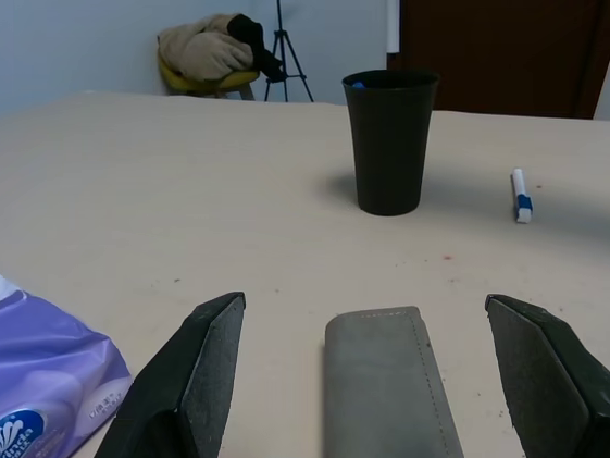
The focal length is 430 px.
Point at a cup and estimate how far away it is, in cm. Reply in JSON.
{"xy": [389, 138], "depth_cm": 34.7}
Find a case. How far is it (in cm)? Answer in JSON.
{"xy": [389, 383], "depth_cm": 20.2}
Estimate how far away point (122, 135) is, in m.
0.68
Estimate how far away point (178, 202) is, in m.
0.45
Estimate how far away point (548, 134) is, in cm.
54.9
